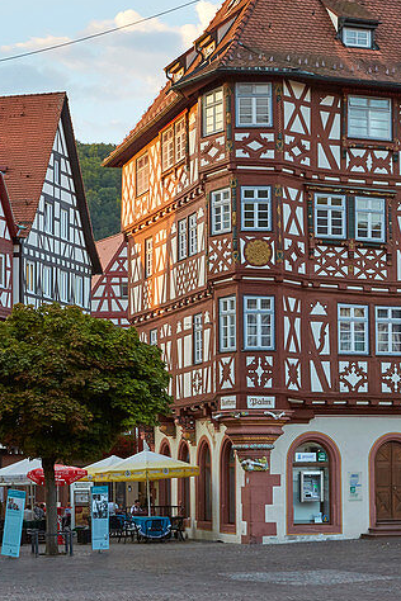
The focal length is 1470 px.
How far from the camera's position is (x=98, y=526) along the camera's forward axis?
34.4 m

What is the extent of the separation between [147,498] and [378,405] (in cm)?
1288

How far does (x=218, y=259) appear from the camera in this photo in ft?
134

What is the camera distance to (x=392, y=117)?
1672 inches

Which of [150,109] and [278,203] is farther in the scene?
[150,109]

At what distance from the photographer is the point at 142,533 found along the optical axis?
138ft

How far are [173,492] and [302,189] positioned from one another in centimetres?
1284

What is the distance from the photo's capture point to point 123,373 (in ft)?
115

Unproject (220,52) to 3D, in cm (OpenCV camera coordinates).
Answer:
(55, -687, 4130)

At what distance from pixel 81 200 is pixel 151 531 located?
1442 inches

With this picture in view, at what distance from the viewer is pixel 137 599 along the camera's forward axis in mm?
21505

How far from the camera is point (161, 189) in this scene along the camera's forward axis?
155 ft

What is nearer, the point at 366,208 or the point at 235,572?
the point at 235,572

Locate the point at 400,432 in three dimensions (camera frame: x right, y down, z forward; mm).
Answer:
(5686, 3770, 41579)

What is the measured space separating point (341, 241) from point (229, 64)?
5.82 m

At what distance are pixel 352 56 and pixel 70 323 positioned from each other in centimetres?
1285

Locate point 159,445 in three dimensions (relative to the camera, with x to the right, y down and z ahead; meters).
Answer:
(-1.37, 4.83, 48.57)

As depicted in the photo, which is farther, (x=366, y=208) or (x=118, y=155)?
(x=118, y=155)

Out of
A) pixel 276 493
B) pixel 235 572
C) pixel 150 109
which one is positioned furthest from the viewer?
pixel 150 109

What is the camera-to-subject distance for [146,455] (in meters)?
42.5

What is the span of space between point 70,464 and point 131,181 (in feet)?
37.0

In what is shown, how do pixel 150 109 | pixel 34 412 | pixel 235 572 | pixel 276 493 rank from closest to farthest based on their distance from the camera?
1. pixel 235 572
2. pixel 34 412
3. pixel 276 493
4. pixel 150 109

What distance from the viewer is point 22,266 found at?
2745 inches
